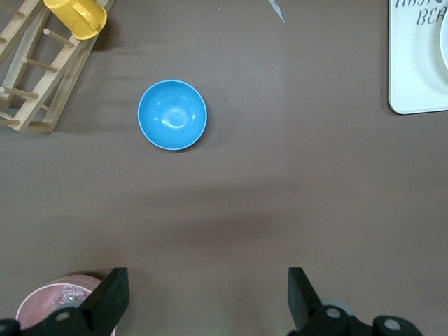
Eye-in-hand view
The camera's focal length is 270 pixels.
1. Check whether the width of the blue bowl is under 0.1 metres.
No
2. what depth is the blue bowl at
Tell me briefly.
From where the picture was taken, the blue bowl is about 0.557 metres away.
